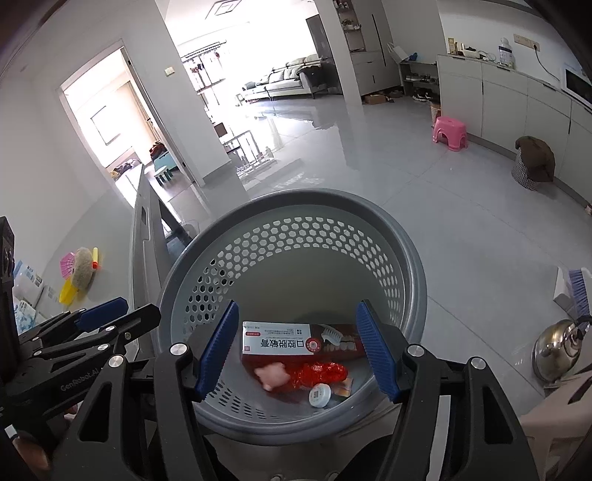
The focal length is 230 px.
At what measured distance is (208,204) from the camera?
1922mm

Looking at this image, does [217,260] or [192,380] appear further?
[217,260]

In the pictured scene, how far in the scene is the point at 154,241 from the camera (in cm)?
44.6

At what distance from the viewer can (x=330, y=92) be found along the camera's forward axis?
352.7 cm

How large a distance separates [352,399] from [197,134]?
2.460 m

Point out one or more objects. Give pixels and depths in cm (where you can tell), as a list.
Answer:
- white-and-red toothpaste box (289,342): 31.0 cm
- grey perforated waste basket (418,281): 15.0 cm
- small white round cap (320,394): 27.6 cm
- red wrapper (318,372): 30.2 cm
- steel kettle (559,348)
- brush (577,292)

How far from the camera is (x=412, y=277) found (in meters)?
0.154

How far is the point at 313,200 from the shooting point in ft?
0.876

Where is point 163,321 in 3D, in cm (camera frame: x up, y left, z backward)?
(-7.2, 13.8, -20.0)

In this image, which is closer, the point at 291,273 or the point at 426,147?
the point at 291,273

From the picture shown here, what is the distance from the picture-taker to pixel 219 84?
191.09 inches

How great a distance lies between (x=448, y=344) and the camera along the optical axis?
0.687 metres

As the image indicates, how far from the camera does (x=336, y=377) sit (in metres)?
0.293

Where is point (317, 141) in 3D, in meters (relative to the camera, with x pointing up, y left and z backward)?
(1.138, -0.213, -2.141)

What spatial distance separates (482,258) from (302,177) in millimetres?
1392

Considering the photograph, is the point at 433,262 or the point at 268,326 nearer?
the point at 268,326

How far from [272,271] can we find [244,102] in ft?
22.436

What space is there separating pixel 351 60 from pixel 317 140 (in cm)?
160.5
